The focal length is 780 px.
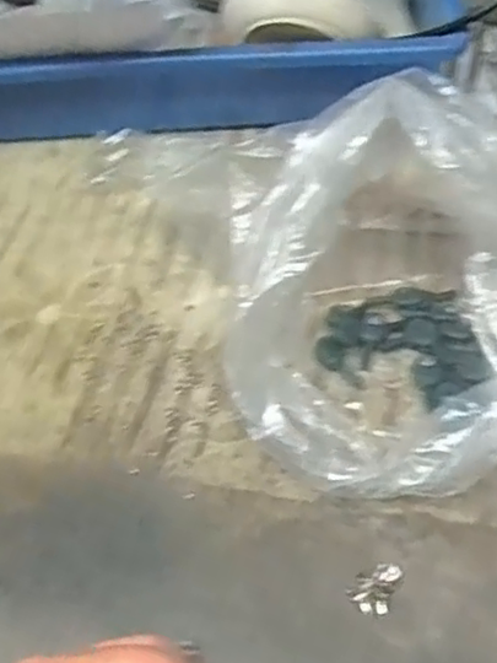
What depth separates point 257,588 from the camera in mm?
391

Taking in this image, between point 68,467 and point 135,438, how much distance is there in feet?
0.131

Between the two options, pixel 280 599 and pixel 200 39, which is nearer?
pixel 280 599

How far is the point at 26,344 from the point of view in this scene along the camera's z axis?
476mm

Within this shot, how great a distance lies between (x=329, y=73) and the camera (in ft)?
1.733

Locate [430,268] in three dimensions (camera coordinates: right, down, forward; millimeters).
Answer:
(116, -41, 508)

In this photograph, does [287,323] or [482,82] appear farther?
[482,82]

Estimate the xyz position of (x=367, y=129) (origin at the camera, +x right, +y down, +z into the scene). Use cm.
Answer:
(6.3, -10.7, 41.2)

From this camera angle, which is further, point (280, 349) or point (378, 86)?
point (280, 349)

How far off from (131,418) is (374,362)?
0.146 meters

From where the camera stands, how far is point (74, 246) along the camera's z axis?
52.4cm

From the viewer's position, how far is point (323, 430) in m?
0.414

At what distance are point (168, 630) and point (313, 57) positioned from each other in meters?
0.362

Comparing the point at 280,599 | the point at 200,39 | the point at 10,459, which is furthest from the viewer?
the point at 200,39

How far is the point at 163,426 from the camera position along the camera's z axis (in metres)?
0.444

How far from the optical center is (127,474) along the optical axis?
0.425 metres

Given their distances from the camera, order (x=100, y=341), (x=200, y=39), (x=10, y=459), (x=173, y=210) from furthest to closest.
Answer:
(x=200, y=39) > (x=173, y=210) > (x=100, y=341) > (x=10, y=459)

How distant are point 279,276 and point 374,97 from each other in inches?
4.16

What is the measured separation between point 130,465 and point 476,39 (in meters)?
0.453

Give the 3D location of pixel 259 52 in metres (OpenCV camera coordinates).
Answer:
(0.007, -0.188, 0.515)

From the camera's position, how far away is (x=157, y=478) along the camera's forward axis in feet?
1.388

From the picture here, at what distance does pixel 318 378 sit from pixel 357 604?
128 millimetres

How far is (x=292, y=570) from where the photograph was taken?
396mm
